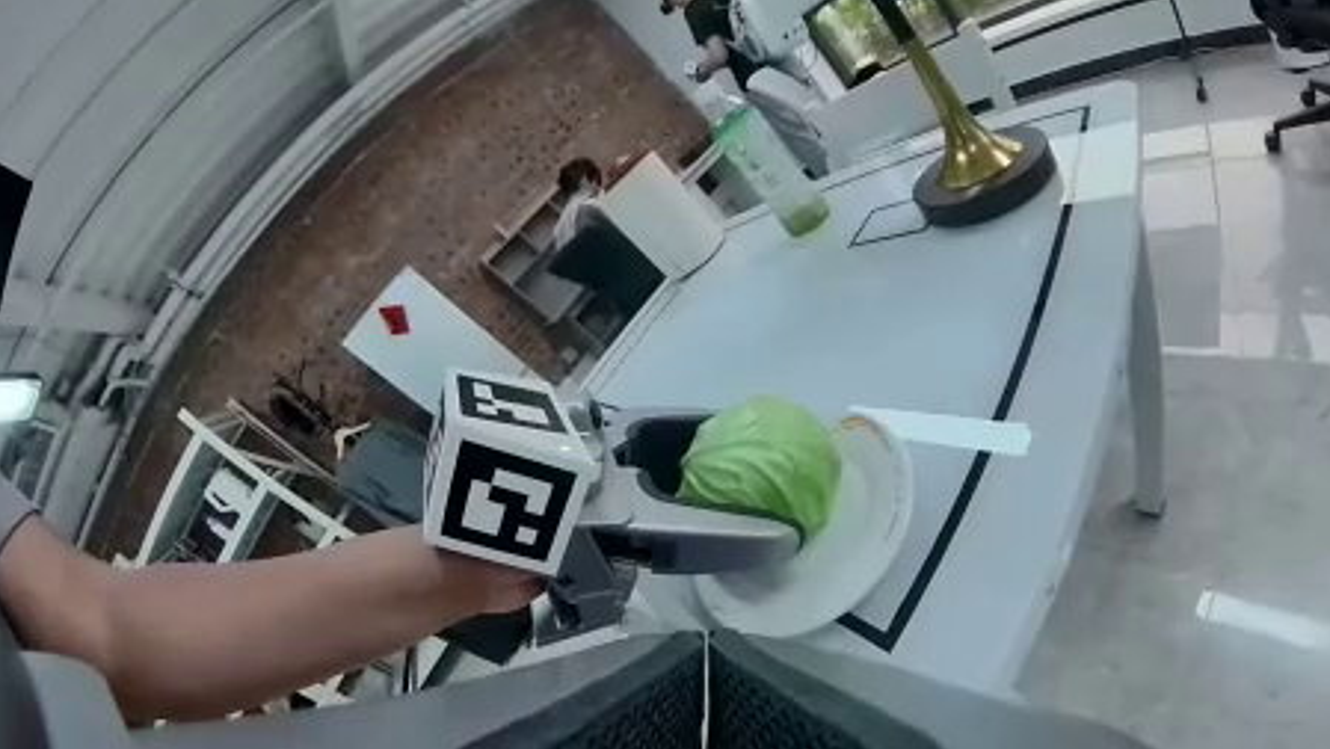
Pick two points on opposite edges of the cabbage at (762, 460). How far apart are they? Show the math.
Physical size ~ 8.5 cm
Edges: (693, 437), (839, 486)
Size in pixels = sqrt((839 - 693)**2 + (486 - 437)**2) = 154 px
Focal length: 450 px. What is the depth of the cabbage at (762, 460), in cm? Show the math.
Depth = focal length * physical size / size in pixels = 450 * 8.5 / 154 = 24.8 cm
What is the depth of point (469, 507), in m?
0.176
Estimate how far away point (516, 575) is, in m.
0.208
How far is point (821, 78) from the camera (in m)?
2.623
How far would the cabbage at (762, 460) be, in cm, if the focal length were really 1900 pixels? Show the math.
Depth = focal length * physical size / size in pixels = 1900 * 8.5 / 154 = 104.9 cm
